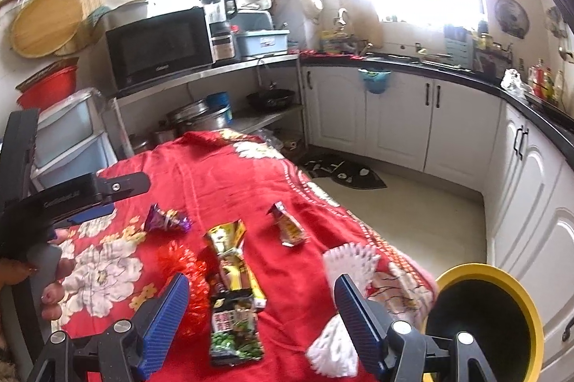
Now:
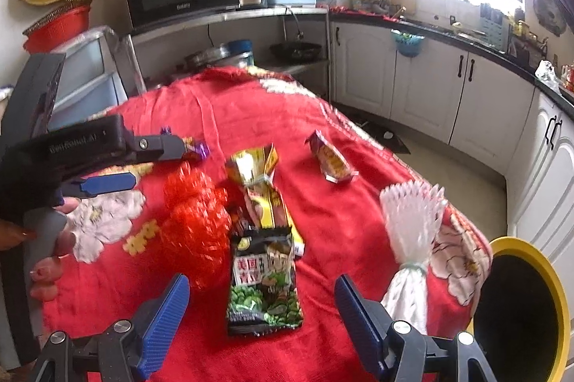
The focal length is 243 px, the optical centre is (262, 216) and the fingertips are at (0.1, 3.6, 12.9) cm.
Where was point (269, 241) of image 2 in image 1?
[237, 300]
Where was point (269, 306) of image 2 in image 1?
[239, 345]
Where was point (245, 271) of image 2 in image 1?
[221, 322]
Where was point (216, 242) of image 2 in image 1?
[199, 303]
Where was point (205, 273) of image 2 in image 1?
[193, 324]
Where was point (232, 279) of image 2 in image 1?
[211, 329]
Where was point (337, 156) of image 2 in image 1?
[293, 223]
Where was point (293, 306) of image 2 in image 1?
[256, 345]
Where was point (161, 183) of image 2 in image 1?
[154, 251]
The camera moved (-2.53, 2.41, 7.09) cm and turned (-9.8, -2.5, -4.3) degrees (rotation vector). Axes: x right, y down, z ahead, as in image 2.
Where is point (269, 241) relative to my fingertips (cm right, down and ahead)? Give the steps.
In image 1: (237, 300)
Lens distortion: too large to triangulate
Depth by eye ≈ 17.6 cm
Right of the camera = (x - centre x) × depth / focal length = (269 - 262) × 17.6 / 243 = 0.5 cm
Down from the camera = (y - centre y) × depth / focal length = (241 - 216) × 17.6 / 243 = 1.8 cm
From the fingertips = (right, down, depth) - fingertips = (0.5, 1.8, 17.6) - (0.1, 3.6, 12.9) = (0.4, -1.8, 4.7) cm
Between the fingers? no
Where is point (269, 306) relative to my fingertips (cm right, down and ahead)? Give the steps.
In image 1: (239, 345)
Lens distortion: too large to triangulate
Depth by eye ≈ 16.0 cm
Right of the camera ≈ 0.5 cm
Down from the camera ≈ 6.2 cm
From the fingertips = (right, down, depth) - fingertips = (0.5, 6.2, 16.0) - (0.1, 3.6, 12.9) = (0.4, 2.6, 3.1) cm
Between the fingers? no
